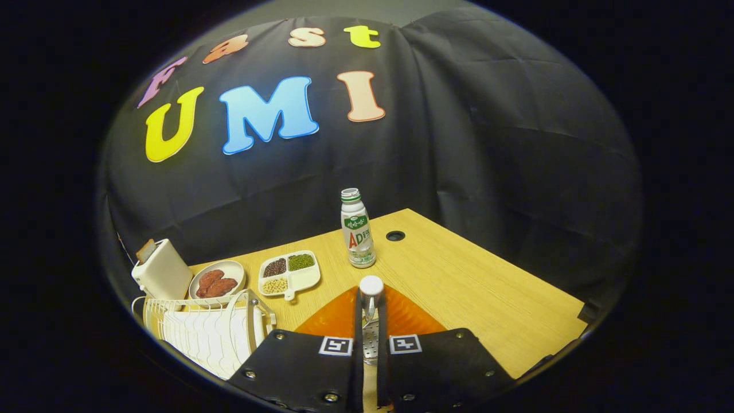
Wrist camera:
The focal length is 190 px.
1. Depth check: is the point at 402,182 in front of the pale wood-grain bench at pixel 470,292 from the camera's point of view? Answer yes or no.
no
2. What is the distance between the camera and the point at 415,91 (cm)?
71.1 centimetres
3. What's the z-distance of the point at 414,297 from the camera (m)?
0.294 metres
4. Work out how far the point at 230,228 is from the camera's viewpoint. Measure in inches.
21.5 inches
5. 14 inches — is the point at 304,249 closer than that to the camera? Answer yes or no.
no
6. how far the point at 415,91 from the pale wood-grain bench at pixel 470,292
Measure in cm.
95.1 centimetres
